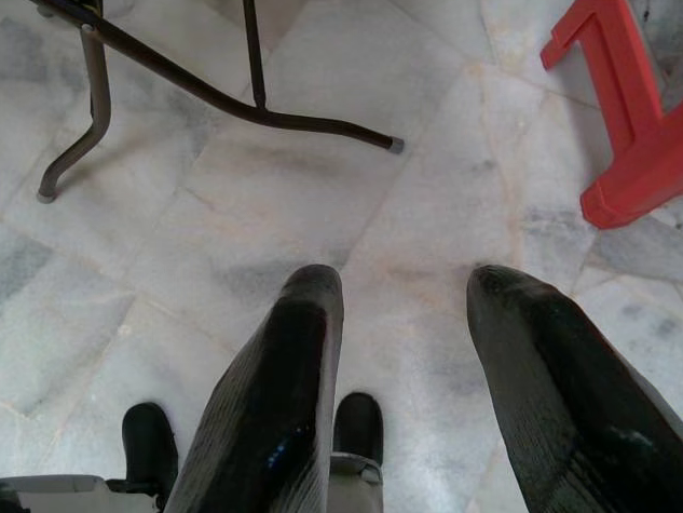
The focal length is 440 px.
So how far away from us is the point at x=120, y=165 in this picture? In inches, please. 30.7 inches
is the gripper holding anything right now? No, the jaws are open with nothing between them.
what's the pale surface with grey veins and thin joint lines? It's a marble-look stone floor.
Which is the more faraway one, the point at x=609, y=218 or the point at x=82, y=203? the point at x=82, y=203
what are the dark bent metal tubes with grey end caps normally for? holding up a piece of furniture
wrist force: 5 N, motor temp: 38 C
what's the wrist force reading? 5 N
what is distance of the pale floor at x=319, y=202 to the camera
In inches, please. 28.7 inches
